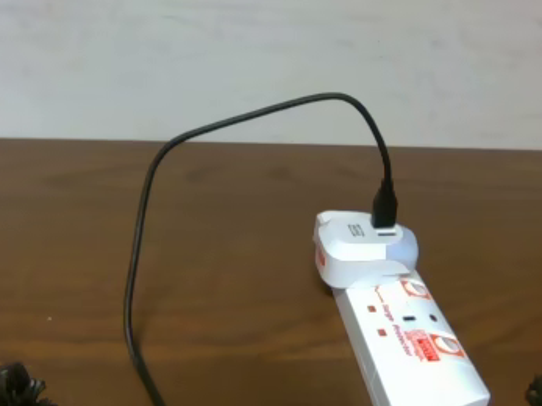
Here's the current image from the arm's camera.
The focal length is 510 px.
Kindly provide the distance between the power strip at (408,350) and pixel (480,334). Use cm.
8.6 cm
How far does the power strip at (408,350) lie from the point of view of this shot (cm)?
29.2 cm
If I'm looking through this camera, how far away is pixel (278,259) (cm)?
40.3 cm
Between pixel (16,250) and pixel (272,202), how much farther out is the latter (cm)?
8.8 cm
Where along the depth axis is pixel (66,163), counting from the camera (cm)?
52.5 cm
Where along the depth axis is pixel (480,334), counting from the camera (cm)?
34.8 cm
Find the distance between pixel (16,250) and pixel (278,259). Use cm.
20.4 cm
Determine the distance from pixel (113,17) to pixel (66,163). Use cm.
16.3 cm
